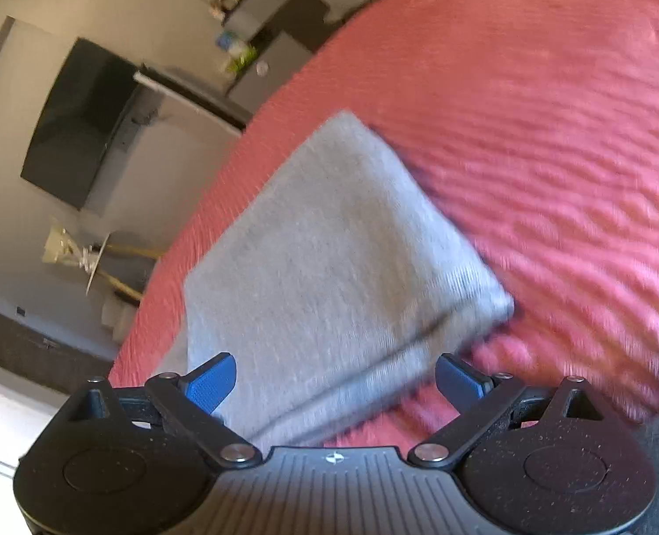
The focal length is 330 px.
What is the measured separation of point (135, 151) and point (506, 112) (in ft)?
6.786

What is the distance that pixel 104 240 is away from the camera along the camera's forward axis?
5.809 ft

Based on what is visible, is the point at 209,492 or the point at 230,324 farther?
the point at 230,324

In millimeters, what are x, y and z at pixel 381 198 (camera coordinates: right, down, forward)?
(33, -44, 207)

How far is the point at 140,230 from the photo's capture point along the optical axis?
1.955 meters

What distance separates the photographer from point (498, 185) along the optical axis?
0.574ft

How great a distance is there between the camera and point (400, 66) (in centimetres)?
31.6

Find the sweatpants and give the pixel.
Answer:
(331, 246)

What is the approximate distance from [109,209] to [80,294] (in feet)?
2.415

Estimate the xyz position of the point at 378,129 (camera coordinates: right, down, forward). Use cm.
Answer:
(4.8, -13.6, 29.9)

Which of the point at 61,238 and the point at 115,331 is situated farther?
the point at 115,331

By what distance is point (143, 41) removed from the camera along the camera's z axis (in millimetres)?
1231

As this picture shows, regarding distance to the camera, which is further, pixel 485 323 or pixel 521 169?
pixel 521 169

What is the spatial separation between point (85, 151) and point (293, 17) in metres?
1.395

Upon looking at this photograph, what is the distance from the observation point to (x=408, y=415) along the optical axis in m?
0.160

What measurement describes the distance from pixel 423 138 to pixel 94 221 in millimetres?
2297

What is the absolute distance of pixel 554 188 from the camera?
0.477 ft

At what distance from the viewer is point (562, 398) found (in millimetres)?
66
